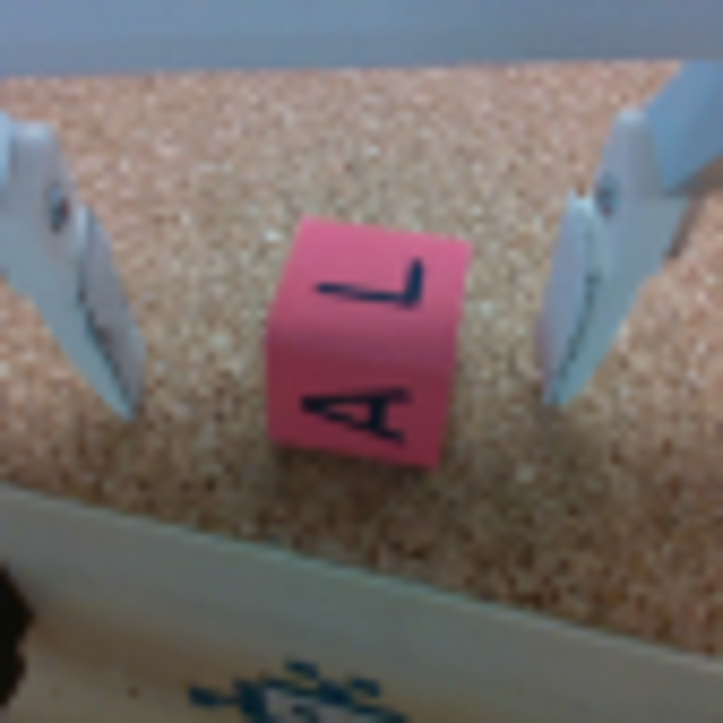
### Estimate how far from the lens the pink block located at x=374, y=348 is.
15.9 cm

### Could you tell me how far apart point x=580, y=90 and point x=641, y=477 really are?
13.5 cm

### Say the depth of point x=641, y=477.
19.0 cm

